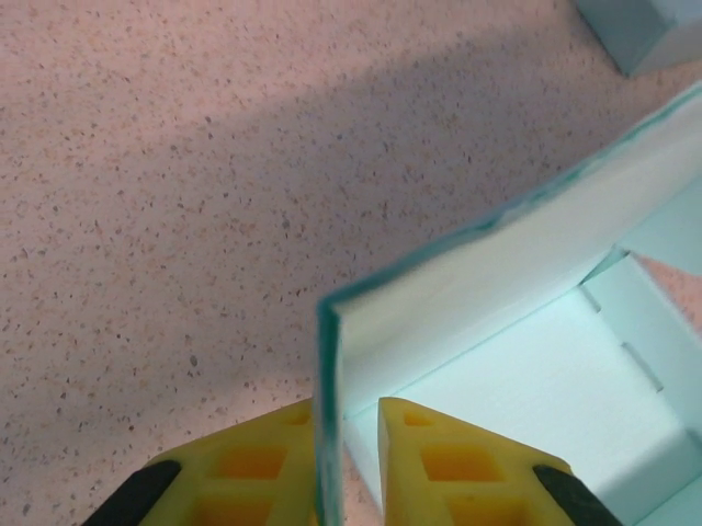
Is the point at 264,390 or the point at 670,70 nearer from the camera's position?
the point at 264,390

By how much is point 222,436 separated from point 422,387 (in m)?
0.143

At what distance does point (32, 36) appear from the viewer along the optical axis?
27.3 cm

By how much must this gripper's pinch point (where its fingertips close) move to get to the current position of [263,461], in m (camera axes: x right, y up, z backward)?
(-0.016, 0.001, 0.022)

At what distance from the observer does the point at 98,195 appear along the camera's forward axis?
0.240 m

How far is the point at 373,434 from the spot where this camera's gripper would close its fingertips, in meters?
0.108

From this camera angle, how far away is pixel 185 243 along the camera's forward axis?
231mm

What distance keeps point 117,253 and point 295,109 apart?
0.131 m

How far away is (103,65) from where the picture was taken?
0.876ft

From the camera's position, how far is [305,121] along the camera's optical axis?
10.07 inches

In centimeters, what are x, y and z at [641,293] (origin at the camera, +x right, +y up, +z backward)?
(14.0, -1.5, -20.4)

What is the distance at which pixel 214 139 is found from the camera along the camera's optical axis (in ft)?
0.824

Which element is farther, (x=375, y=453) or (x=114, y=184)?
(x=114, y=184)

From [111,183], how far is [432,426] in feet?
0.777

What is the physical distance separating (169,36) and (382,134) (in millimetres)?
155

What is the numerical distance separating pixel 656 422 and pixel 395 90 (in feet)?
0.733

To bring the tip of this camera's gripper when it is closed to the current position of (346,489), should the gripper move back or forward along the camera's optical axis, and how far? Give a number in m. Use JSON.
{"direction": "forward", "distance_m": 0.102}

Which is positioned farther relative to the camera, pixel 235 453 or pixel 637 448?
pixel 637 448

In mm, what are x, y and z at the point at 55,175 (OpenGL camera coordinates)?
(-170, 50, -243)

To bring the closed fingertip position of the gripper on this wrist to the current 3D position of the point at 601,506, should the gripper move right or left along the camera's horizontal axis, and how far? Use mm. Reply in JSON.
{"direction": "right", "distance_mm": 31}

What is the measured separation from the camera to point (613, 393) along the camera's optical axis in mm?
197

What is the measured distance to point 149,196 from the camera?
24.0 cm

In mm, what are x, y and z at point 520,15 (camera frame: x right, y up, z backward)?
(113, 165, -283)

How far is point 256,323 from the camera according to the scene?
8.61 inches

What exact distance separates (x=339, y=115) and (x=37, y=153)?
0.586 ft

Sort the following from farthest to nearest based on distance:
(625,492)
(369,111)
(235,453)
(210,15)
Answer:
(210,15), (369,111), (625,492), (235,453)

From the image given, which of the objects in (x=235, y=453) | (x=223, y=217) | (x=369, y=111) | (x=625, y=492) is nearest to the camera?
(x=235, y=453)
